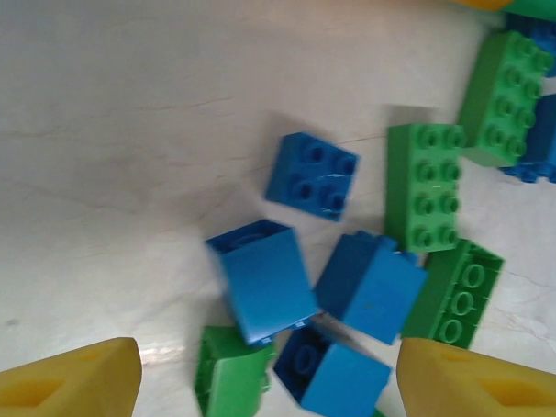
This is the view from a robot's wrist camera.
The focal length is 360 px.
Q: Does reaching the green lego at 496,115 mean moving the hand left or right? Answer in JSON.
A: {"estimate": "right"}
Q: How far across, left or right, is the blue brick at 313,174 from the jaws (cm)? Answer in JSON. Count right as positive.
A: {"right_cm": 1.9}
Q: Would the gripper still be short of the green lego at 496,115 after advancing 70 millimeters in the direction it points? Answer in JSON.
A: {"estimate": true}
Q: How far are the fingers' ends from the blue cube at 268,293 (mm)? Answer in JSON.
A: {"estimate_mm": 47}
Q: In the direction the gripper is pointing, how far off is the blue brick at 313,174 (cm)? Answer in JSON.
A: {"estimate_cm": 7.8}
